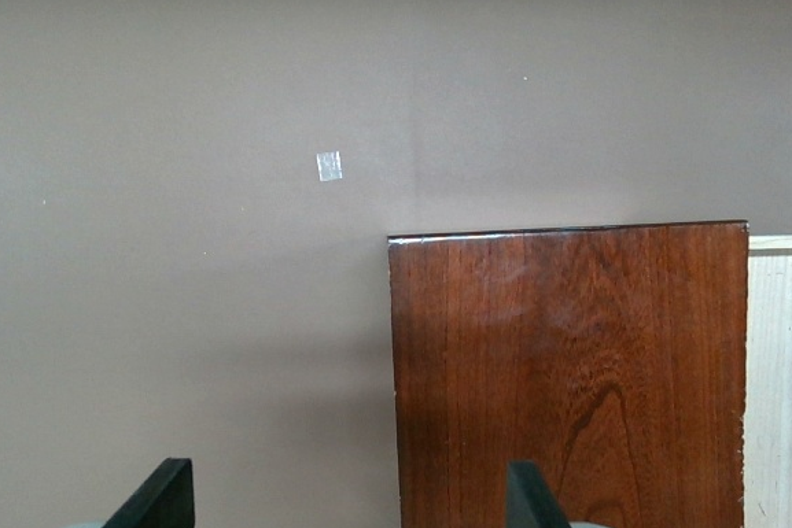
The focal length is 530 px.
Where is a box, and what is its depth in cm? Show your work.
Location: (573, 409)
Edge pixels: (397, 418), (744, 404)
Size in the image = sqrt((744 - 397)^2 + (418 - 404)^2) = 347 px
Real size ≈ 25.4 cm
Depth = focal length * real size / size in the image = 530 * 25.4 / 347 = 38.8 cm
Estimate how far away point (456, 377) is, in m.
0.38
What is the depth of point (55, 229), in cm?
58.0
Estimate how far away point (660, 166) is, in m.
0.58
